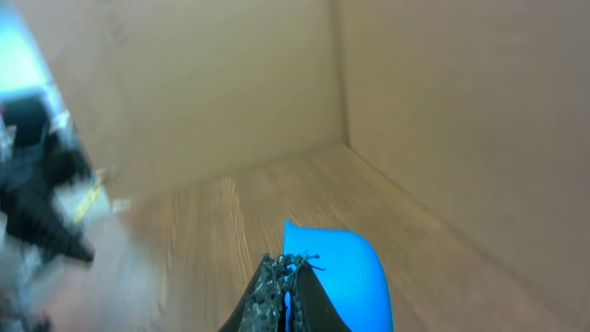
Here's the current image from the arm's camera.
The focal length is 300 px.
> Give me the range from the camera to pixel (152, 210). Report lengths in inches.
Around 30.3 in
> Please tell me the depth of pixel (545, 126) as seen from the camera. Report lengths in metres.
Around 0.346 m
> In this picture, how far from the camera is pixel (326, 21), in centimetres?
Around 79.3 cm
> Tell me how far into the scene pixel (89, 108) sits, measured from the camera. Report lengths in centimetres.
Around 72.9 cm
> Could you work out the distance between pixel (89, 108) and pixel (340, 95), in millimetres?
Around 670 mm
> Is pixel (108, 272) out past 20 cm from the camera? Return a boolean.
True
